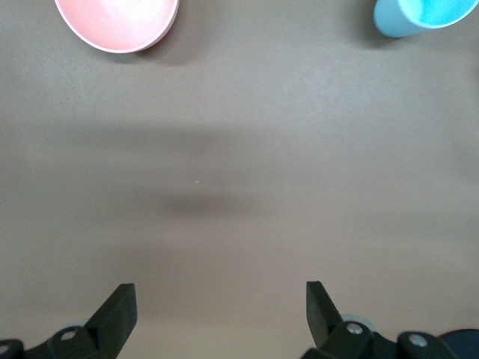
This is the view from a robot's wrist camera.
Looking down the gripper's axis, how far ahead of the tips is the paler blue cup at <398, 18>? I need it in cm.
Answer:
About 14.0 cm.
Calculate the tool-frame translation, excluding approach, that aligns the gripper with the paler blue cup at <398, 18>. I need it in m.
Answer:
The in-plane displacement from the gripper axis to the paler blue cup at <398, 18> amounts to 0.166 m right and 0.204 m up.
